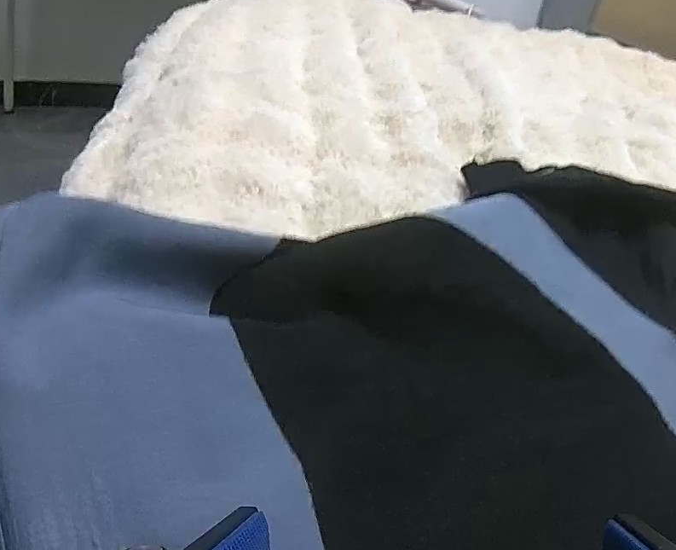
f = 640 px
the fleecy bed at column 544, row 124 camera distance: 0.515 metres
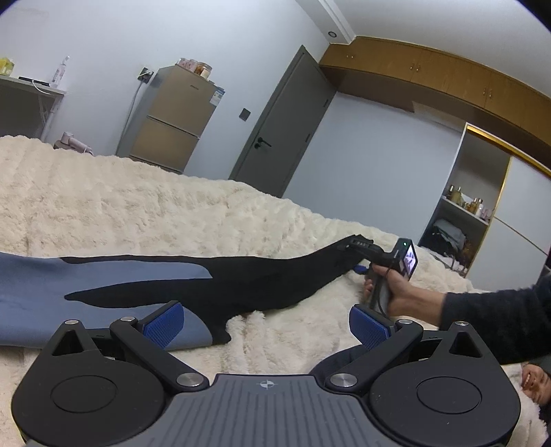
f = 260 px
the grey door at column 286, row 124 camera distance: 2.465 metres
